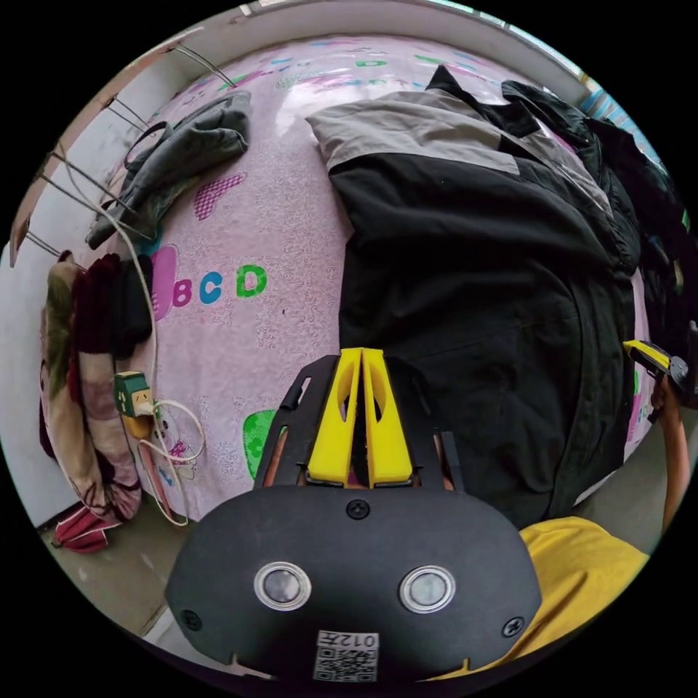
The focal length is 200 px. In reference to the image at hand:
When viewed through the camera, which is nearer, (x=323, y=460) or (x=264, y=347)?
(x=323, y=460)

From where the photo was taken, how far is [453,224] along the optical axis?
14.6 cm

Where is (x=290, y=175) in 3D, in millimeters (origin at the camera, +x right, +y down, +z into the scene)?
(-80, -231, 197)

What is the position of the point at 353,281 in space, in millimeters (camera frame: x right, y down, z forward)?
(1, -67, 183)

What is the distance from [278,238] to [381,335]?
0.526ft

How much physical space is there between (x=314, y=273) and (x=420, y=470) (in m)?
0.197

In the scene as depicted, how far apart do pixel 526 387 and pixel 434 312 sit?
0.146m

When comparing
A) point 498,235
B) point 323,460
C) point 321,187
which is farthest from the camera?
point 321,187

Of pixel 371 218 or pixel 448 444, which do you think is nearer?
pixel 448 444

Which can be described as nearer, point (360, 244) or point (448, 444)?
point (448, 444)

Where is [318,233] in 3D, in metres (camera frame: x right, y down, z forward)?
(-0.037, -0.131, 0.198)

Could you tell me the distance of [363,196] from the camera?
0.152 meters

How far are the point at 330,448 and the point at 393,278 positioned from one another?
0.152 meters

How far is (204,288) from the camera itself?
0.208m

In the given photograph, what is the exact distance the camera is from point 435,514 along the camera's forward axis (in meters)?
0.044

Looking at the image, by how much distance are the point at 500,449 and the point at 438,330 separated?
15.9 centimetres

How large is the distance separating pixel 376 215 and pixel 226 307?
0.611ft

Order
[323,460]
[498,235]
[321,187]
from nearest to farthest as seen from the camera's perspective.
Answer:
[323,460] < [498,235] < [321,187]

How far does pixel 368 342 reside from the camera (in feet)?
0.627

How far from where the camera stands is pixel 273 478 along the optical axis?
0.059m

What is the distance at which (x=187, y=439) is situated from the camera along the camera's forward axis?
22.1 centimetres

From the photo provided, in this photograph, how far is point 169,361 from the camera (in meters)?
0.215

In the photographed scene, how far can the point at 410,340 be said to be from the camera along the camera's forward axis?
184 millimetres
